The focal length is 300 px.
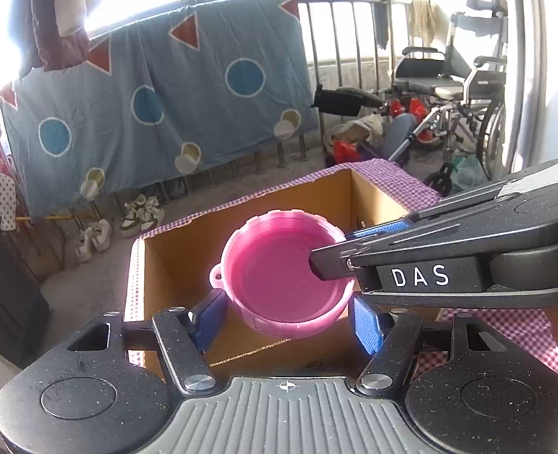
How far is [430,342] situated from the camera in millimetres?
83

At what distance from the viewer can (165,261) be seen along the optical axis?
36.5cm

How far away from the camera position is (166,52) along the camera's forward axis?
113.7 cm

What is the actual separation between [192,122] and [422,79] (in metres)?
1.107

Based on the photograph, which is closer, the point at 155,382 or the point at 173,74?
the point at 155,382

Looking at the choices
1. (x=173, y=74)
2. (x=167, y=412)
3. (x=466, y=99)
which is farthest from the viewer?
(x=173, y=74)

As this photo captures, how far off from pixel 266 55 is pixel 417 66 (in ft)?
2.458

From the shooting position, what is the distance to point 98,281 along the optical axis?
109.6cm

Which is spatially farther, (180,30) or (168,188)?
(168,188)

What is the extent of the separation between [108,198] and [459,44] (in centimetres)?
198.0

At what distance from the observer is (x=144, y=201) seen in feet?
4.476

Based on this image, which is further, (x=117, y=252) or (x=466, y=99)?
(x=117, y=252)

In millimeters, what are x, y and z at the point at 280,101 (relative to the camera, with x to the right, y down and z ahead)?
(5, -632, 1424)

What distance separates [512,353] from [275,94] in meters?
1.511

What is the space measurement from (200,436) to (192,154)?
1465mm

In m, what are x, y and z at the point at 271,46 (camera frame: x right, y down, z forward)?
(-0.044, -0.877, 1.272)

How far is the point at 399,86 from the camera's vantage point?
118.2cm

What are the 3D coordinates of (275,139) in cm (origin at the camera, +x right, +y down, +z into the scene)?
(-2.1, -45.1, 150.8)

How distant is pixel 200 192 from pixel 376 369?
1.565 m

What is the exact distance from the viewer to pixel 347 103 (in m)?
1.100

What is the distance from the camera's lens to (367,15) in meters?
1.307

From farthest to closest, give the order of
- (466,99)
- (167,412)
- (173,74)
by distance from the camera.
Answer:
(173,74), (466,99), (167,412)

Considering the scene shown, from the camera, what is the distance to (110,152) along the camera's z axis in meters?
1.258
